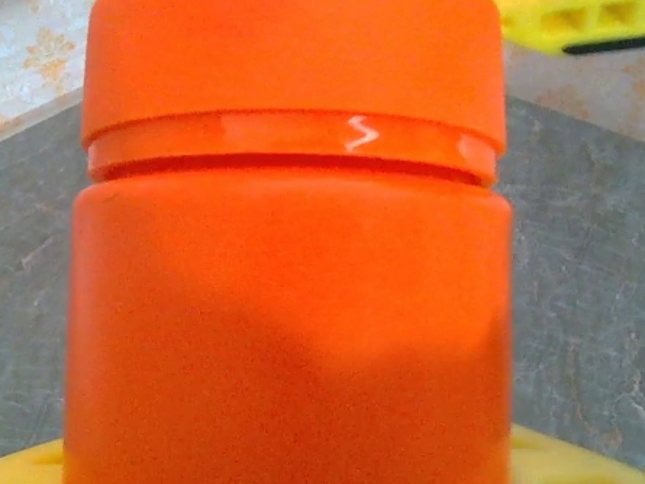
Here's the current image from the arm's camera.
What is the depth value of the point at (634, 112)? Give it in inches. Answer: 24.8
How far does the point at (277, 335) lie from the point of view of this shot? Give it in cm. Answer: 5.2
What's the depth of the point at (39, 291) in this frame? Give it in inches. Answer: 15.1
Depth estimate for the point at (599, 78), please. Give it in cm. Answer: 63.0
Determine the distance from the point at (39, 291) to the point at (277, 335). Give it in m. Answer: 0.383
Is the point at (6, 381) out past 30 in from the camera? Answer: No.
